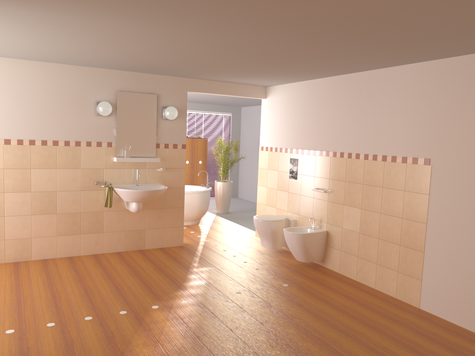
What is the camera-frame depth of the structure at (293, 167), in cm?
549.2
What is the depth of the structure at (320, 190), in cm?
496.9
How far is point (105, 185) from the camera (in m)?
4.889
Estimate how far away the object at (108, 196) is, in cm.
494.6
